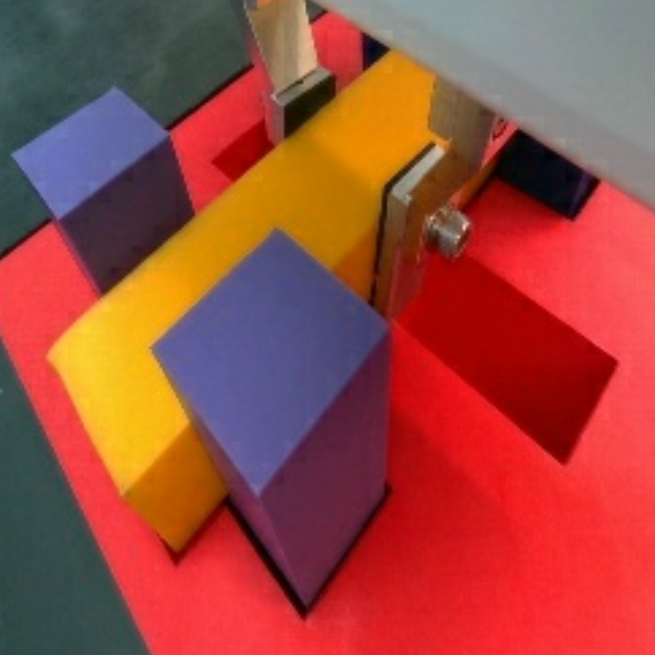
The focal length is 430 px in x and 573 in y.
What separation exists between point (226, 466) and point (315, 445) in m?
0.02

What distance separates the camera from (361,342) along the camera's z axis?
73 mm

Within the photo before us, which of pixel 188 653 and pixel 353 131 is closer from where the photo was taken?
pixel 188 653

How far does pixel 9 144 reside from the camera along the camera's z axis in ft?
0.84

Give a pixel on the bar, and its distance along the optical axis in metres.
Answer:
(231,231), 0.110 metres

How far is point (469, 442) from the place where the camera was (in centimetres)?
11.9

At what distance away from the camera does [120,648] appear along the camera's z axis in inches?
5.86

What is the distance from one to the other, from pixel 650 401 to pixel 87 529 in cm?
20.3

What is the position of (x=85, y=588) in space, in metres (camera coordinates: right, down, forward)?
(-0.094, 0.076, 0.160)

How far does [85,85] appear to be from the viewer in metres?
0.28

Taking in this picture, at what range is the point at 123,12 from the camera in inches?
11.23

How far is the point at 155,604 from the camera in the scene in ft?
0.35

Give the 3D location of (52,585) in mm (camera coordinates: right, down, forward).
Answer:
(-108, 76, 162)

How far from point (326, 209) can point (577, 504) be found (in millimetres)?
87

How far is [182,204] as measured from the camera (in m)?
0.12

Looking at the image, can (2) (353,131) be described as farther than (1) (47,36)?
No

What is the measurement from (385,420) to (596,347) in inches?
3.20

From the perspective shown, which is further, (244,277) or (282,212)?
(282,212)
